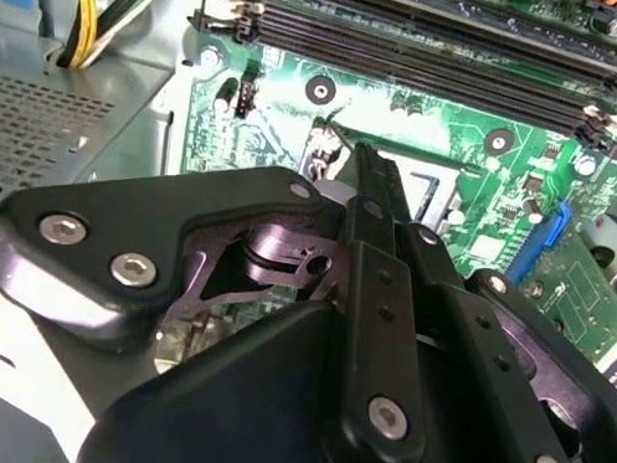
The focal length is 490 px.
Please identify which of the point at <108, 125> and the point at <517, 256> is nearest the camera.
It looks like the point at <108, 125> is nearer.

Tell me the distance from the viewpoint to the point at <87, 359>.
About 7 centimeters from the camera.

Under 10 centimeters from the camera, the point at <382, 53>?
No.

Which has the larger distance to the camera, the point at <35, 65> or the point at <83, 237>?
The point at <35, 65>, by depth.

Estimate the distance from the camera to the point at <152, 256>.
The point at <152, 256> sits about 8 centimeters away.

